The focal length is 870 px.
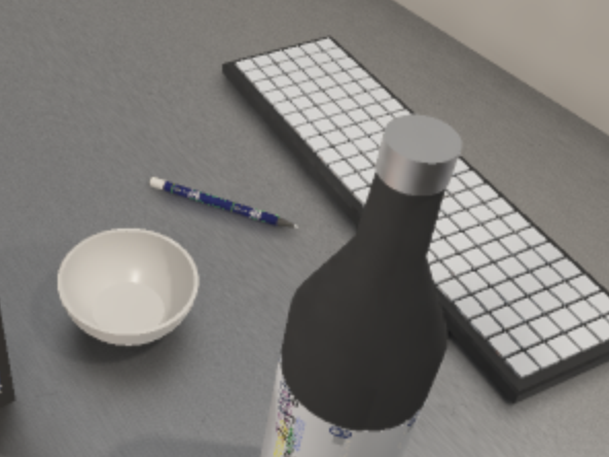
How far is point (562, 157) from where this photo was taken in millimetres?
851

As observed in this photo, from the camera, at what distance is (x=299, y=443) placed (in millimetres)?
455

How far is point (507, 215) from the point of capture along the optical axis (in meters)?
0.76

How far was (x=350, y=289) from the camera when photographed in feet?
1.29

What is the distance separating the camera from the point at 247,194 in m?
0.76

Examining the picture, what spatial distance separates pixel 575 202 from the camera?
807 millimetres

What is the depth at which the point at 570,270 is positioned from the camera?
2.367ft

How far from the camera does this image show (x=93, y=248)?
0.65 metres
